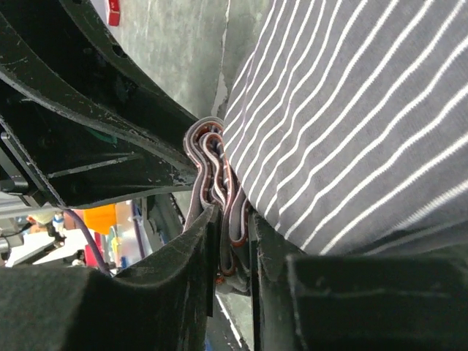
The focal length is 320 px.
Measured from the fingertips, the cloth near [388, 118] is 8.5cm away.
